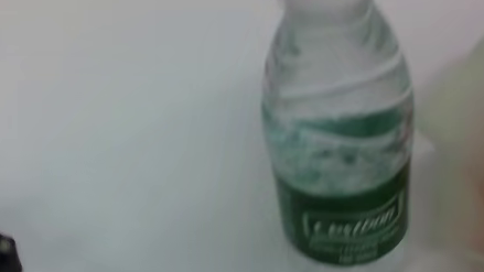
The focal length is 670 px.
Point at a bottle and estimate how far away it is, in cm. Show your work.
Position in the image: (339, 90)
Edges: (262, 116), (412, 116)
Apparent size = 412 - 262 = 150 px
Real size ~ 5.7 cm
Distance from the camera = focal length * real size / apparent size = 670 * 5.7 / 150 = 25.5 cm
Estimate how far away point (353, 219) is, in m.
0.277
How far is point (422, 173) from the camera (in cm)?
36.4
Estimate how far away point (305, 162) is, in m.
0.263
